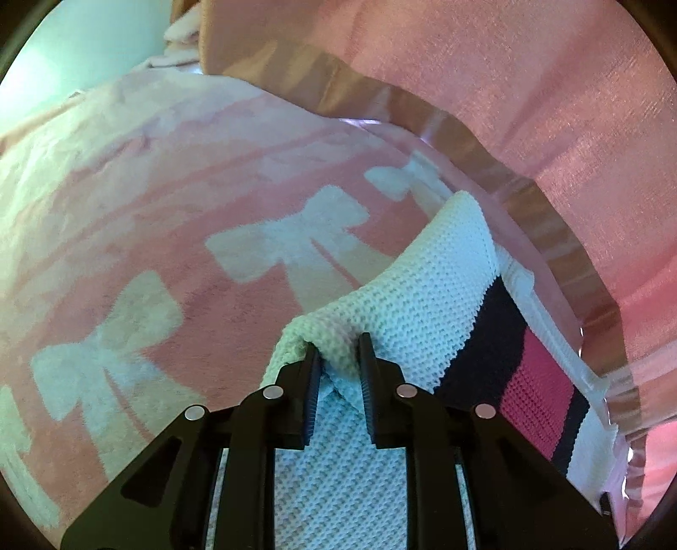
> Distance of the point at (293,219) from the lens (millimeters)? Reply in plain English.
Approximately 157 mm.
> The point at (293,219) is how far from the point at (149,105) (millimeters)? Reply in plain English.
Around 198 mm.
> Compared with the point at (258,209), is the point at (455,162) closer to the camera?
no
